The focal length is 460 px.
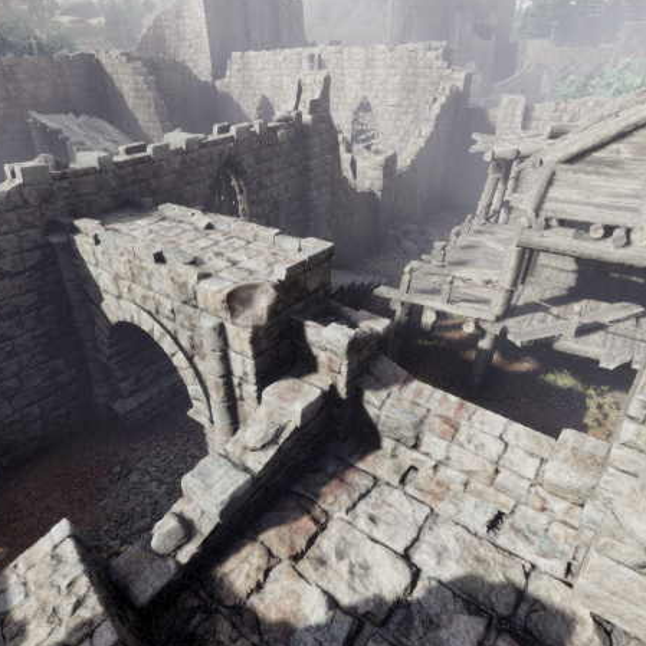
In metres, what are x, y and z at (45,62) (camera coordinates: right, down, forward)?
(-15.93, -14.92, 25.41)

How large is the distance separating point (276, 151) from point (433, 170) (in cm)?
1499

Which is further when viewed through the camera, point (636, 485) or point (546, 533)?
point (546, 533)

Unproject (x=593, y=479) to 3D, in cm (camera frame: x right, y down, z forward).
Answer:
(321, 187, 568)

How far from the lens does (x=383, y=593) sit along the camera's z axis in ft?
18.6

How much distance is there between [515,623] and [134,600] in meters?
4.39

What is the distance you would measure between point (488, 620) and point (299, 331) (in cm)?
441

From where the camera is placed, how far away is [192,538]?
5.89 m

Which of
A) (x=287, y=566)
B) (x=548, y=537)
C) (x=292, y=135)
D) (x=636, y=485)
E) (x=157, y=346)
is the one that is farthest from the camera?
(x=292, y=135)

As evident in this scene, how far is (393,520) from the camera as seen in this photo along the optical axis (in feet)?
21.5

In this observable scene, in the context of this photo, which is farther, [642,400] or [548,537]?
[548,537]

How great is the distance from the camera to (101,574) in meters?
5.24

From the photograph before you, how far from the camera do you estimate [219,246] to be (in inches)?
323

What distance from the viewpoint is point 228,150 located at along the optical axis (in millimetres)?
12654

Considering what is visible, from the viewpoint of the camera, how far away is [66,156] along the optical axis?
27.7 m

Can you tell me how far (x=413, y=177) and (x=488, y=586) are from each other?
21.9m

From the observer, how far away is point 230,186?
45.0 feet

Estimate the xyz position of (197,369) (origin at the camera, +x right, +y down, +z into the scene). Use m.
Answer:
(-2.21, 0.80, 8.00)

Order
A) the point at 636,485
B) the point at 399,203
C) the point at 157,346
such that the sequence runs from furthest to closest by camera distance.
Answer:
1. the point at 399,203
2. the point at 157,346
3. the point at 636,485

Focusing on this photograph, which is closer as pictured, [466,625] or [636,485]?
[636,485]

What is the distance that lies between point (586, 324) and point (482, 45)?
77.9 metres

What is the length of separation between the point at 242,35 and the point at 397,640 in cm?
4274

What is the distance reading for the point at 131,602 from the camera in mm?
5327
